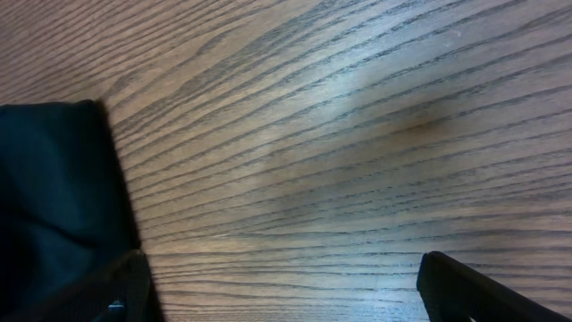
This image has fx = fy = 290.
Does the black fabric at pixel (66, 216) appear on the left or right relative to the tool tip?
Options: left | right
left
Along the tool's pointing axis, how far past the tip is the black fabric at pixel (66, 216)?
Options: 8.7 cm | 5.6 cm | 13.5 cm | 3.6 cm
8.7 cm
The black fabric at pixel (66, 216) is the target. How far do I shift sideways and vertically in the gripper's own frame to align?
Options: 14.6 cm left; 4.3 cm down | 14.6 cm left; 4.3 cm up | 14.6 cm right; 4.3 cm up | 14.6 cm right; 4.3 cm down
14.6 cm left; 4.3 cm down
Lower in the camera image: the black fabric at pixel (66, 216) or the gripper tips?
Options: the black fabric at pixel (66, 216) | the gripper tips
the gripper tips
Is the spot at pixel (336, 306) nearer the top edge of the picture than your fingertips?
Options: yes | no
no
